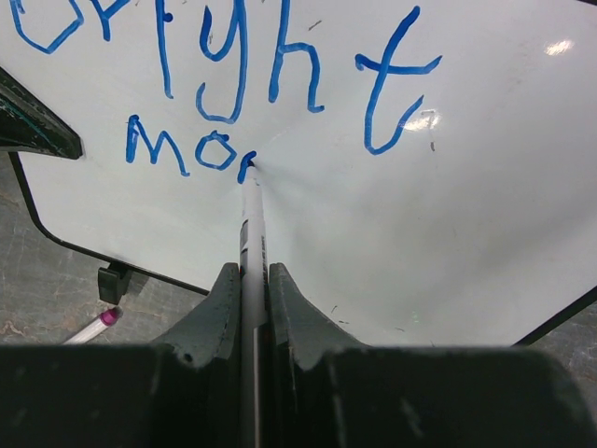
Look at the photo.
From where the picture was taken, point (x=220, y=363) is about 6.7cm away.
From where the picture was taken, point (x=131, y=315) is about 27.8cm away.
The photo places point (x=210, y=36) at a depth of 14.5cm.
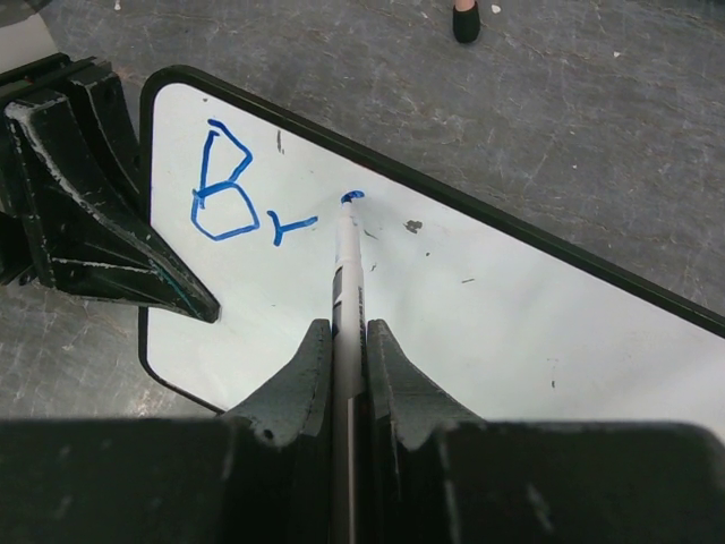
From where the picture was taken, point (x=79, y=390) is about 32.9cm away.
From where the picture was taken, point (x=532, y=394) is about 21.6cm away.
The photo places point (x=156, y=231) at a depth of 22.9cm.
